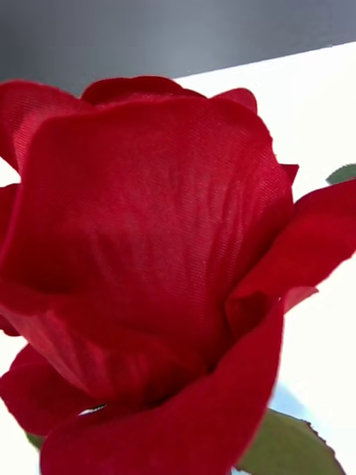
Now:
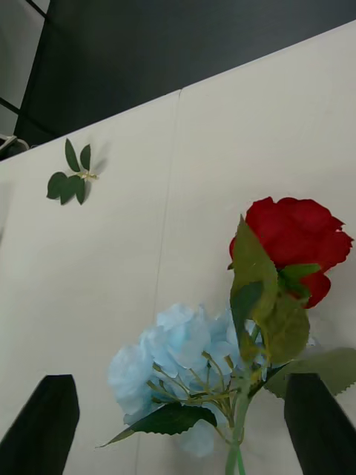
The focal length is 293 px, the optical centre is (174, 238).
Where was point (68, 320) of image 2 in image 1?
out of view
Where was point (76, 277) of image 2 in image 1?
out of view
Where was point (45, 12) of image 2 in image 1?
out of view
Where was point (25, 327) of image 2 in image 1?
out of view
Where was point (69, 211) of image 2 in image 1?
out of view
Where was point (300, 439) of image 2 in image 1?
on the gripper
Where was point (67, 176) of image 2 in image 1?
out of view
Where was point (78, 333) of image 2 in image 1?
out of view
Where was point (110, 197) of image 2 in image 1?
out of view
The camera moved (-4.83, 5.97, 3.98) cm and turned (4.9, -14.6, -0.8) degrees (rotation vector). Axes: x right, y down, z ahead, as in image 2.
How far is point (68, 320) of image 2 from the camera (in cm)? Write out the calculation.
Match in image 1: out of view, so can't triangulate
Depth by eye ≈ 43.6 cm
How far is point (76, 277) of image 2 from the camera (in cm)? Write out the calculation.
Match in image 1: out of view, so can't triangulate
Depth by eye ≈ 45.2 cm
